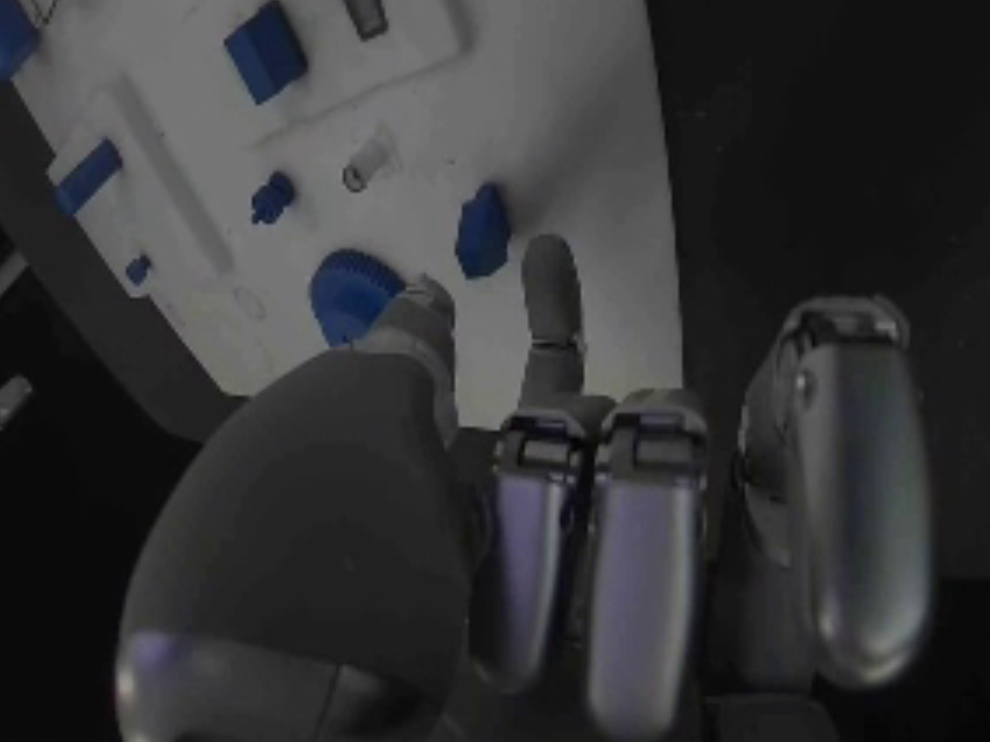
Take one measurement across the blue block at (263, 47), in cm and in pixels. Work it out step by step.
True size ≈ 2.1 cm
Edge pixels: (249, 20), (284, 85)
Size in the image = √((284 − 249)² + (85 − 20)²) = 74 px
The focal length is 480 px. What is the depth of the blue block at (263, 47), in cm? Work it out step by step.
Depth = focal length × true size ÷ size in the image = 480 × 2.1 ÷ 74 = 13.6 cm
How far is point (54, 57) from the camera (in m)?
0.209
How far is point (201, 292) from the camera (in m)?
0.305
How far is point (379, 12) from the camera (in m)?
0.128
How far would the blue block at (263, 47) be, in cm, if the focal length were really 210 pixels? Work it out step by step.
Depth = focal length × true size ÷ size in the image = 210 × 2.1 ÷ 74 = 6.0 cm
